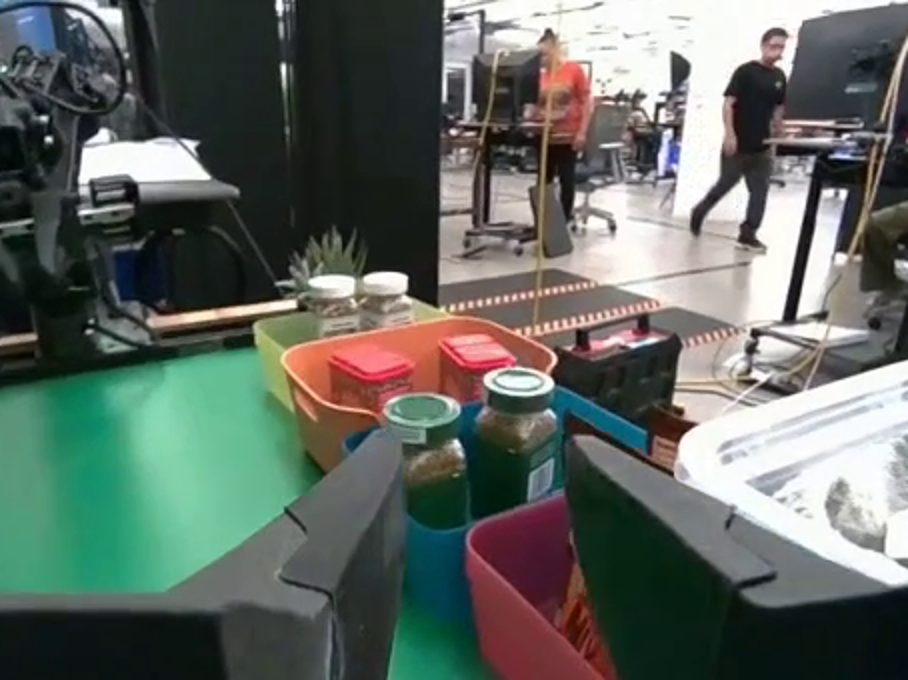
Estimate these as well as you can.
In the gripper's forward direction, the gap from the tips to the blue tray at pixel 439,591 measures 18.4 centimetres.
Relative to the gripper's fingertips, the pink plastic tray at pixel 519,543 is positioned 3.8 centimetres right, 16.5 centimetres down and 19.3 centimetres forward.
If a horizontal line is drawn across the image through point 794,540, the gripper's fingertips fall above it.
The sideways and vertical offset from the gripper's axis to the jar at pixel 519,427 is 4.4 centimetres right and 12.8 centimetres down.
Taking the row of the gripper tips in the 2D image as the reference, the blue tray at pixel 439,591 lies below it.
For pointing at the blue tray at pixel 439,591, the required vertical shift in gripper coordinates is down.
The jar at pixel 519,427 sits 29.0 centimetres from the gripper's fingertips.
